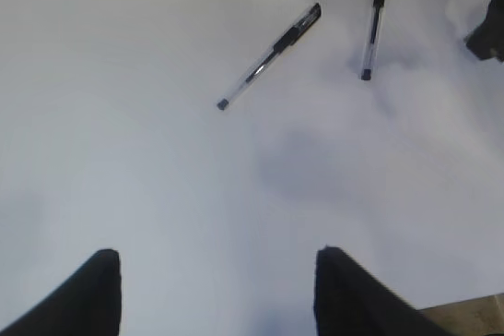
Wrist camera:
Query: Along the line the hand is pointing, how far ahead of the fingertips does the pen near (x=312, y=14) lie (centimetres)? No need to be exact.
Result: About 38 centimeters
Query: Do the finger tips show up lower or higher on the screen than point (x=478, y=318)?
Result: Higher
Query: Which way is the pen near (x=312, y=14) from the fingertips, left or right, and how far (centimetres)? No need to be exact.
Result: Right by 10 centimeters
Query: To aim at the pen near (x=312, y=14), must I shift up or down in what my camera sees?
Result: Up
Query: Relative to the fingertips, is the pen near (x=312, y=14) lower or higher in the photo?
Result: Higher
